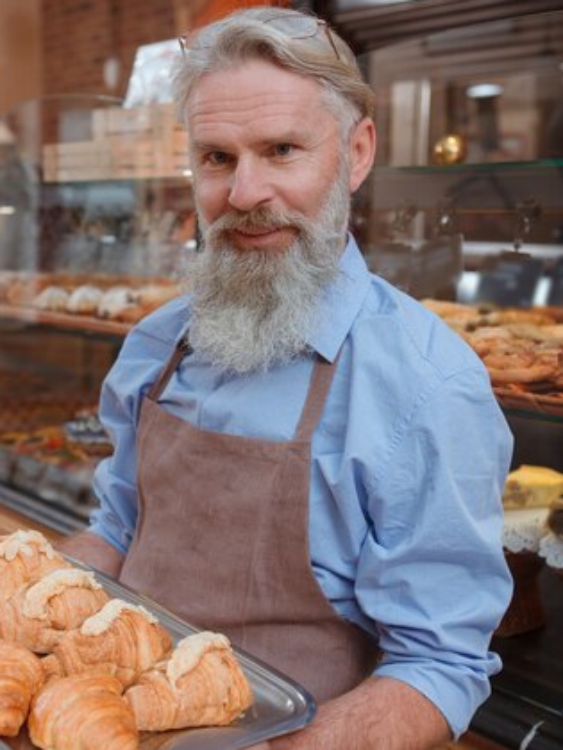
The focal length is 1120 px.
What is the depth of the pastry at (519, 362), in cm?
193.0
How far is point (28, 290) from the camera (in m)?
3.287
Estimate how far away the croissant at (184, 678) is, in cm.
118.4
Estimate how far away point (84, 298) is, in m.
3.027
